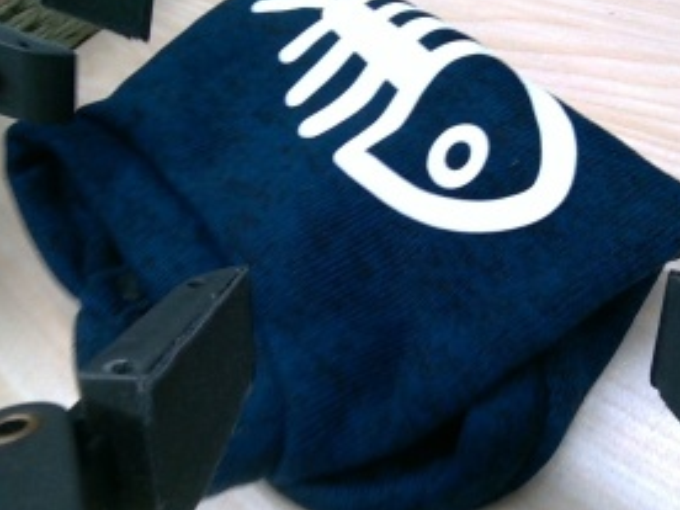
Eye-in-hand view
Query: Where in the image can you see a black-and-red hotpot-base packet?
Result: black-and-red hotpot-base packet not found
Query: What's the camera's distance to the surface at 562,33, in millimeters? A rough figure will do.
Result: approximately 239 mm
Query: Depth of the garment seen at 397,284 from the viewer, in millimeters? A rough figure will do.
Result: approximately 150 mm
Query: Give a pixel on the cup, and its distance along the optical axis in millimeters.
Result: no cup in view
Query: Can you estimate how far the surface at 466,434 is from the surface at 294,213, in millimeters? A rough figure will do.
Result: approximately 81 mm
